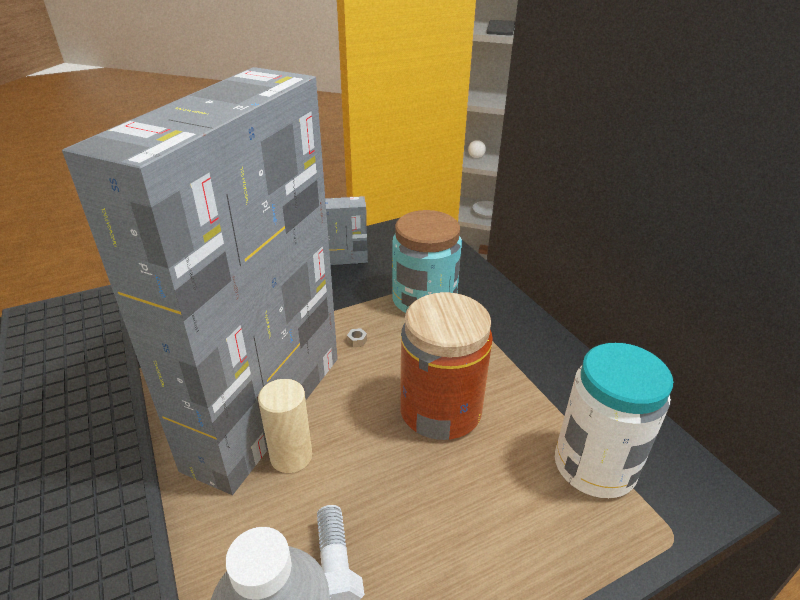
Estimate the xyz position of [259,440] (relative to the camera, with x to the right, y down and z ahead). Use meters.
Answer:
(-0.122, 0.122, 0.500)

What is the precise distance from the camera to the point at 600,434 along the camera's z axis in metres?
0.437

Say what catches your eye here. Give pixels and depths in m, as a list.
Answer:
- box (347,230): 0.731 m
- jar (612,419): 0.423 m

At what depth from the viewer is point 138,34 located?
3.914m

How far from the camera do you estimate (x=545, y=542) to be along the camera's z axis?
0.451m

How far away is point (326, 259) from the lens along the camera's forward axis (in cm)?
53.1

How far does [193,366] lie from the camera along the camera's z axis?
393mm

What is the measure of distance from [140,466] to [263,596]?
25.9 centimetres

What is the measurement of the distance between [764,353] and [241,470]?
1.737 ft

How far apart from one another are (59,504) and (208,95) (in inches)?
13.30

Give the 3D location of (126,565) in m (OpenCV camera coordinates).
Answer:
(-0.198, 0.192, 0.416)

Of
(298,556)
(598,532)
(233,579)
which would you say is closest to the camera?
(233,579)

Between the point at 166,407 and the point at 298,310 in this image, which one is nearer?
the point at 166,407

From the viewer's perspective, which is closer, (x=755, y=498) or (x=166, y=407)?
(x=166, y=407)

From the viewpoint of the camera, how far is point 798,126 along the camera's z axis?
0.505 m

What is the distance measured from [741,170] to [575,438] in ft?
1.058

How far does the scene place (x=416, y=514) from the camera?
469mm

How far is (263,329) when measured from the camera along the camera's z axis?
459 mm
